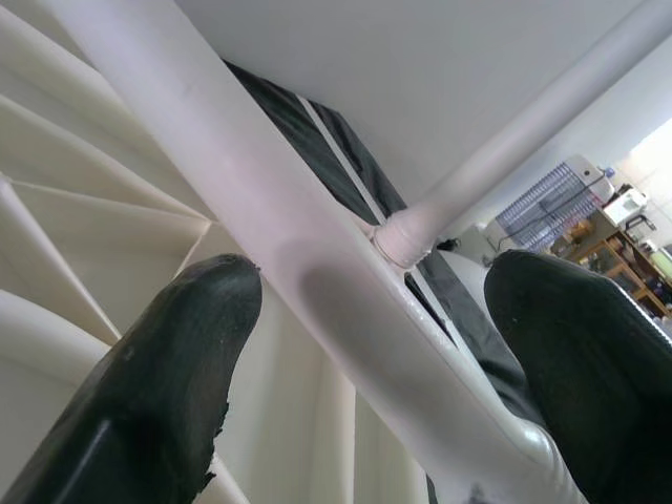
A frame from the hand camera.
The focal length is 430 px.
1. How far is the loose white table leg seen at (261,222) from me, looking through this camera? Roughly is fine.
Maybe 132 mm.
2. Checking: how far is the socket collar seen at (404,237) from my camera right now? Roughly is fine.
It's roughly 395 mm from the lens.
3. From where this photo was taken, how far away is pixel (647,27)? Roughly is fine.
The camera is 294 mm from pixel (647,27).
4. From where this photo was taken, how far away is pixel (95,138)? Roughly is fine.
246 mm, roughly.
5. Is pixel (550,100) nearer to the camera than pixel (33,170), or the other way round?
That's pixel (33,170).
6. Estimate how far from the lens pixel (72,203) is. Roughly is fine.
About 204 mm from the camera.
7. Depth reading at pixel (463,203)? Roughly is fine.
That's 375 mm.
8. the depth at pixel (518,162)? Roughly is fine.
I'd estimate 355 mm.
